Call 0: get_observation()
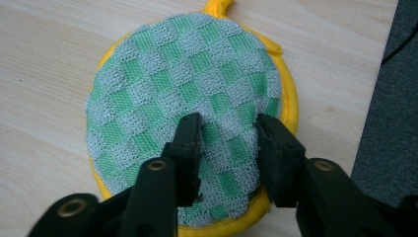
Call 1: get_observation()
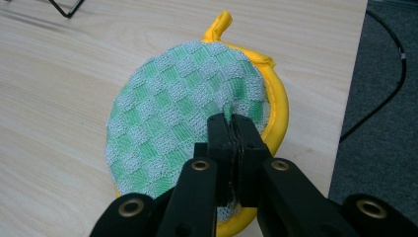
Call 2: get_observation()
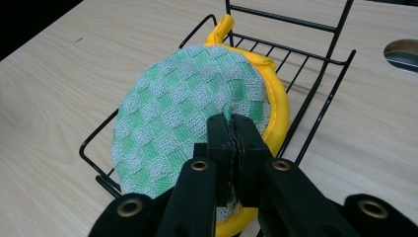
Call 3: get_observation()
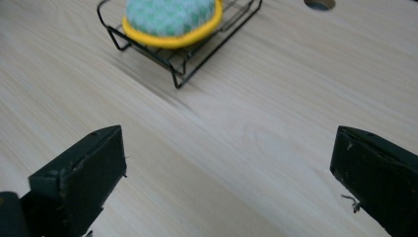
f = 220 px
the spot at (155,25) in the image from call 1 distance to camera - 24.3 centimeters
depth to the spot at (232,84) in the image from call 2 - 11.8 centimeters
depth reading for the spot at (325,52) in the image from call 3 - 29.2 centimeters
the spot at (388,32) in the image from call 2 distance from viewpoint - 24.3 centimeters
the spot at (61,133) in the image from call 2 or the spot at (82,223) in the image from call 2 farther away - the spot at (61,133) in the image from call 2
